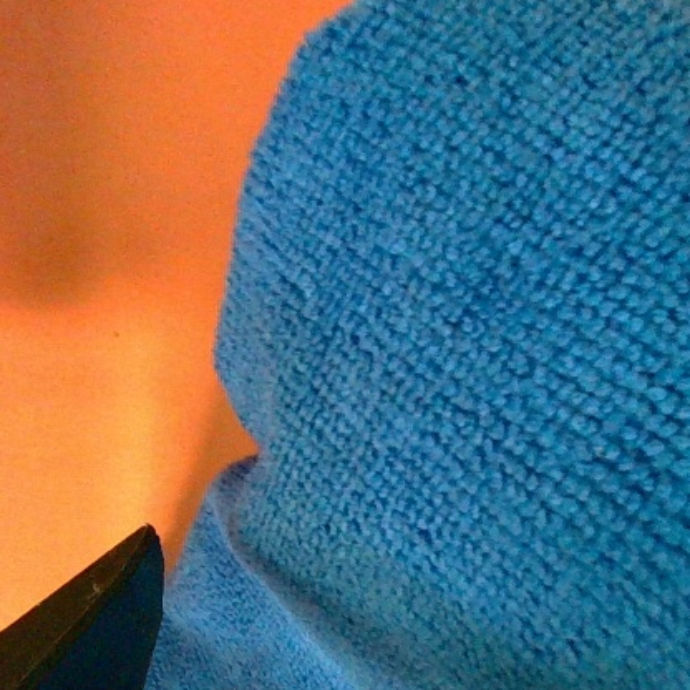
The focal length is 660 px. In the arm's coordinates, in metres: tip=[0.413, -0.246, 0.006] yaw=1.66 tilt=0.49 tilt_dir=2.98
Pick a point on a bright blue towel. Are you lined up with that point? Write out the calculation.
Bright blue towel: at (554, 393)
Where the gripper would land: (423, 549)
Error right in the image ≈ 0.005 m
Error up in the image ≈ 0.025 m
Image right, in the arm's axes = (cos(yaw), sin(yaw)) = (cos(1.66), sin(1.66)) = (-0.089, 0.996)
Image up, in the arm's axes = (-sin(yaw), cos(yaw)) = (-0.996, -0.089)
Move = error right * image right + error up * image up = 0.005 * (-0.089, 0.996) + 0.025 * (-0.996, -0.089) = (-0.025, 0.003) m
New position = tip + move = (0.413, -0.246) + (-0.025, 0.003) = (0.388, -0.243) m
Distance to move = sqrt((-0.025)^2 + 0.003^2) = 0.025 m
Lined up (within 0.02 m)? 0.025 >= 0.02, so no
